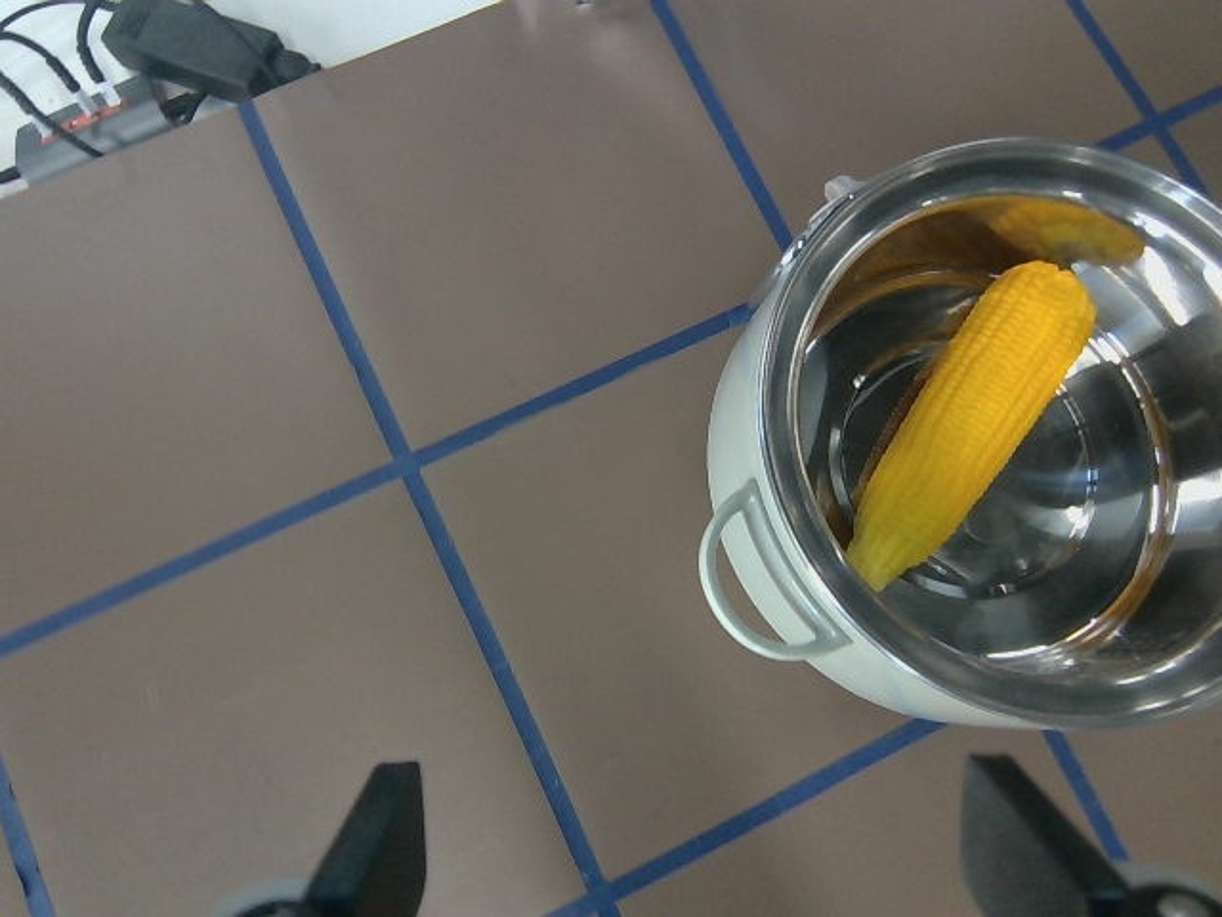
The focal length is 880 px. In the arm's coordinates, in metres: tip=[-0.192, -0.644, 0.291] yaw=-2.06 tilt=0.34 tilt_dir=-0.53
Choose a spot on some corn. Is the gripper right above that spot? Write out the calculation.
Corn: pixel (1003, 363)
Spot straight below the gripper: (635, 712)
Gap right in the picture: about 0.165 m
Gap up in the picture: about 0.152 m
Picture right, in the arm's axes = (cos(yaw), sin(yaw)) = (cos(-2.06), sin(-2.06)) = (-0.470, -0.883)
Picture up, in the arm's axes = (-sin(yaw), cos(yaw)) = (0.883, -0.470)
Move = gap right * picture right + gap up * picture up = 0.165 * (-0.470, -0.883) + 0.152 * (0.883, -0.470) = (0.057, -0.217) m
Goal = tip + move = (-0.192, -0.644) + (0.057, -0.217) = (-0.135, -0.861) m
Distance to move = sqrt(0.057^2 + (-0.217)^2) = 0.224 m
Lined up (within 0.02 m)? 0.224 >= 0.02, so no
